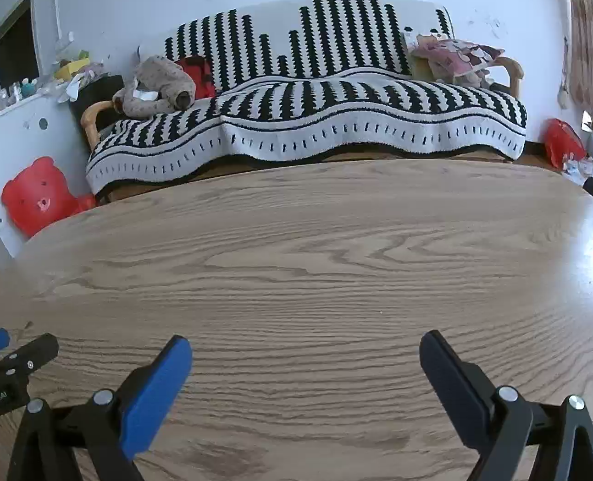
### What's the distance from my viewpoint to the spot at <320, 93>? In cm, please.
77.9 centimetres

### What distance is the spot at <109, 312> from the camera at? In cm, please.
22.6 centimetres

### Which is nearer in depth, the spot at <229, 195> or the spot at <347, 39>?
the spot at <229, 195>

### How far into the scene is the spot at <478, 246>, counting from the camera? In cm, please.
22.9 centimetres

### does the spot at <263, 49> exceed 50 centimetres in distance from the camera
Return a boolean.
true

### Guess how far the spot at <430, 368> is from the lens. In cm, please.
9.1 centimetres

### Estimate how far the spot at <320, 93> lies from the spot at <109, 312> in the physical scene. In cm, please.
80.0 centimetres

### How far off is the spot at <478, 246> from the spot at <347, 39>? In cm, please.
122.8 centimetres

